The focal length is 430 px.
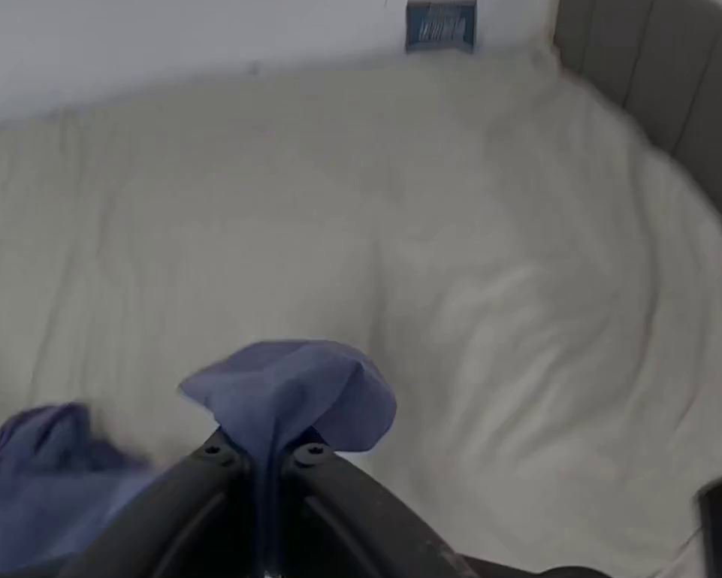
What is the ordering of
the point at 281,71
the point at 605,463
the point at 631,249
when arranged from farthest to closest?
the point at 281,71 → the point at 631,249 → the point at 605,463

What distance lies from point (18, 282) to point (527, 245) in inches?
27.55

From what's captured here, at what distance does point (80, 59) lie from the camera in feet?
2.551

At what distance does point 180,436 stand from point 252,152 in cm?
46.2

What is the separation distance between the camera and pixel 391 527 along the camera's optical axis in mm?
70

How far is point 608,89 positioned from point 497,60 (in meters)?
0.277

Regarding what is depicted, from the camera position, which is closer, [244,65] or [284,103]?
[284,103]

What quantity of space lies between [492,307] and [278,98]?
0.582 metres

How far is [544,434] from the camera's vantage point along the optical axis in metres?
0.385

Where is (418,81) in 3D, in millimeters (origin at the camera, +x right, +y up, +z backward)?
(128, 410, -792)

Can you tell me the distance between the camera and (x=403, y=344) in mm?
443

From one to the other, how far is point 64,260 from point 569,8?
42.81 inches

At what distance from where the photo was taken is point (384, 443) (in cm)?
38.5

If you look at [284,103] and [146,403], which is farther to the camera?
[284,103]

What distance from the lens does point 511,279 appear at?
0.487 m

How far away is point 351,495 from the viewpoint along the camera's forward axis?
7.8 centimetres

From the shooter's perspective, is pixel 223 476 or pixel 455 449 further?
pixel 455 449

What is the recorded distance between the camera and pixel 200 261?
51.0cm

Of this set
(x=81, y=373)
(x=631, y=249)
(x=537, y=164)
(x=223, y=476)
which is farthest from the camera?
(x=537, y=164)

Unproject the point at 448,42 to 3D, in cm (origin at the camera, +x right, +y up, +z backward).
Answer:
(23.8, 59.0, -92.5)

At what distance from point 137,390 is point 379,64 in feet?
2.676

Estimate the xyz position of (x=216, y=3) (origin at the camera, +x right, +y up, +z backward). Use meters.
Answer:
(-0.299, 0.636, -0.765)

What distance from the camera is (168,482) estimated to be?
77mm
